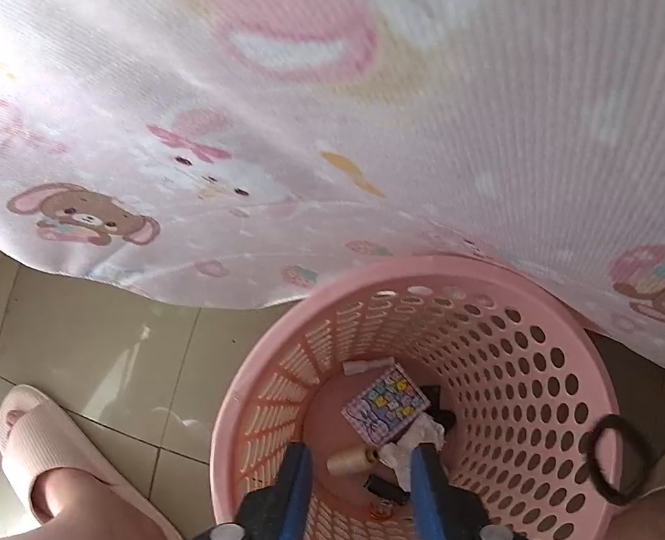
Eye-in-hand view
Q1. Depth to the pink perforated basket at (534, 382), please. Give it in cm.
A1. Roughly 27.9 centimeters

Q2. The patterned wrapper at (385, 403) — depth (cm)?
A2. Roughly 38.8 centimeters

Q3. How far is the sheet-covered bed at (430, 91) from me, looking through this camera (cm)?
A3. Roughly 6.5 centimeters

